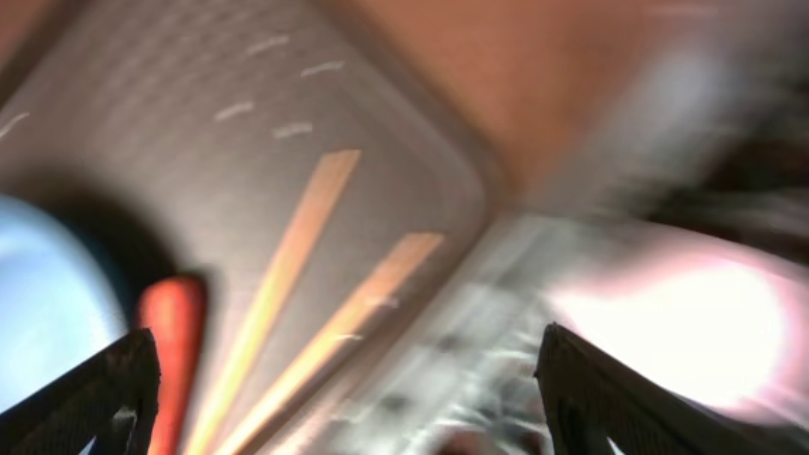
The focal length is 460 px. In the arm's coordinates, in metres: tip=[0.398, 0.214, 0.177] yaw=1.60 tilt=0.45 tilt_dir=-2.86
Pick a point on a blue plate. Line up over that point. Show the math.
Blue plate: at (13, 312)
Where the gripper would land: (390, 260)
Offset right in the image ≈ -0.256 m
Offset up in the image ≈ -0.043 m
Image right, in the arm's axes = (cos(yaw), sin(yaw)) = (cos(1.60), sin(1.60)) = (-0.029, 1.000)
Image up, in the arm's axes = (-sin(yaw), cos(yaw)) = (-1.000, -0.029)
Move = offset right · image right + offset up · image up = -0.256 · (-0.029, 1.000) + (-0.043) · (-1.000, -0.029) = (0.050, -0.255) m
Goal = tip + move = (0.398, 0.214) + (0.050, -0.255) = (0.448, -0.041) m
Distance to move = √(0.050² + (-0.255)²) = 0.260 m
Lined up before the move (within 0.02 m)? 0.260 ≥ 0.02, so no
